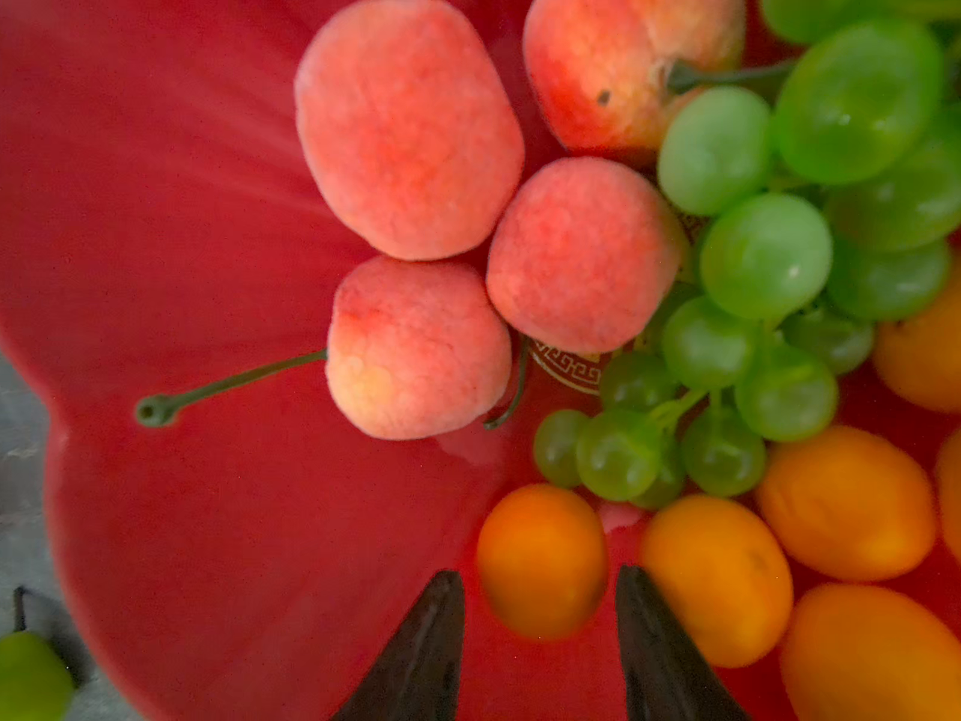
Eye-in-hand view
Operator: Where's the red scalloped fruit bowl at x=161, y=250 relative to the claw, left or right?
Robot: left
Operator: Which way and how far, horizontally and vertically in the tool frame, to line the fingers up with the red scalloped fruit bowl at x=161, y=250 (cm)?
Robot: left: 9; up: 7
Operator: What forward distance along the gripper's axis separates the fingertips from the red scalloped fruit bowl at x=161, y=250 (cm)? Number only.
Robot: 3
